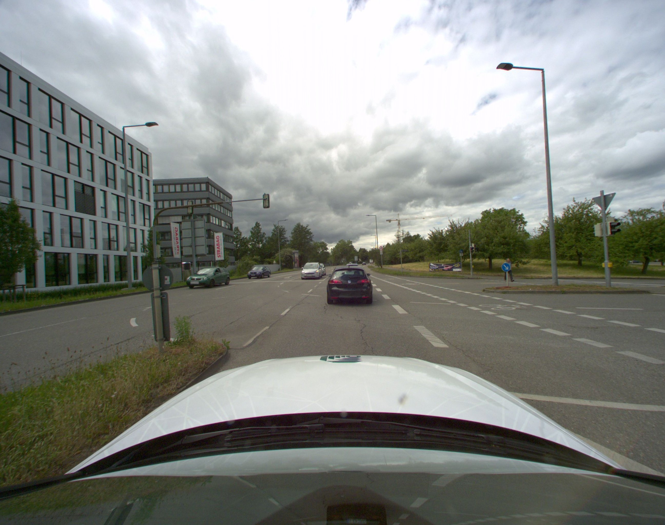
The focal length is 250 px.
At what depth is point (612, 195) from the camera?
11.2 m

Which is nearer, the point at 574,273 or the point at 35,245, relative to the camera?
the point at 35,245

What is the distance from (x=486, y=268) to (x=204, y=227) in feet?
105

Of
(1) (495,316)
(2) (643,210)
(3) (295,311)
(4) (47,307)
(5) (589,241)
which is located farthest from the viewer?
(5) (589,241)

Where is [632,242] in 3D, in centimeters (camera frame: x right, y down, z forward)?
(2681, -167, 2260)

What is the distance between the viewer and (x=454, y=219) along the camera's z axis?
1428 inches

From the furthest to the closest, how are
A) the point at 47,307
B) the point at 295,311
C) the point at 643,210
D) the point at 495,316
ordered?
the point at 643,210
the point at 47,307
the point at 295,311
the point at 495,316

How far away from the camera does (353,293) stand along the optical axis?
8.59m

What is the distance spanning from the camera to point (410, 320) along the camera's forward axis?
669 cm

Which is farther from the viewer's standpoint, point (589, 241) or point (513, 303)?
point (589, 241)

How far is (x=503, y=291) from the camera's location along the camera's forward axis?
449 inches

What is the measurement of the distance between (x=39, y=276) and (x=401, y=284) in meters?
29.5

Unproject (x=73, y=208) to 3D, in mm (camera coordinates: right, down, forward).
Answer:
(-25321, -4950, 23910)

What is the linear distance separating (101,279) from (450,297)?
111ft

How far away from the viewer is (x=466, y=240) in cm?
2784

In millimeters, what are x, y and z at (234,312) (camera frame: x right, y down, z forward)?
(-3475, 1723, 8401)

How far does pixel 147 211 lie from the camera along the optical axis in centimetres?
3427

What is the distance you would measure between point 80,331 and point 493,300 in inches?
507

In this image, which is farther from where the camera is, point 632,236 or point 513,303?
point 632,236

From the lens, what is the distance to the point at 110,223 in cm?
2800

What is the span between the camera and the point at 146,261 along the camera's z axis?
84.6 feet

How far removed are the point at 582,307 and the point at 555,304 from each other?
66cm

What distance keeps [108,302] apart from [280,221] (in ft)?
126
